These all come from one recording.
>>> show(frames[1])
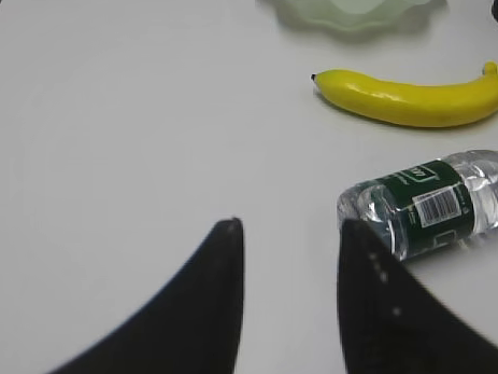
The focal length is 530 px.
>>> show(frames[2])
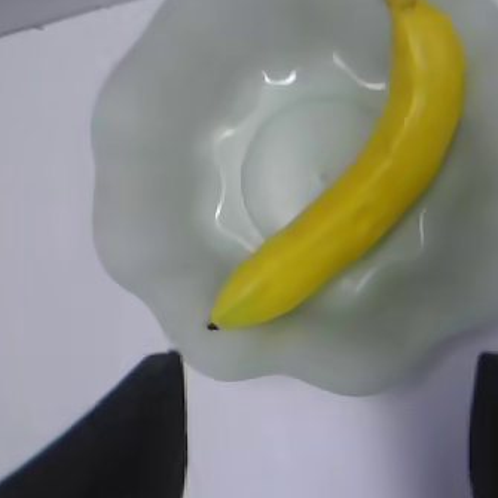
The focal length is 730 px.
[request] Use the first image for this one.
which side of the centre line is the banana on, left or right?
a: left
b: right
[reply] b
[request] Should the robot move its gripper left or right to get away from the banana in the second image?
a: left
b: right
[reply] a
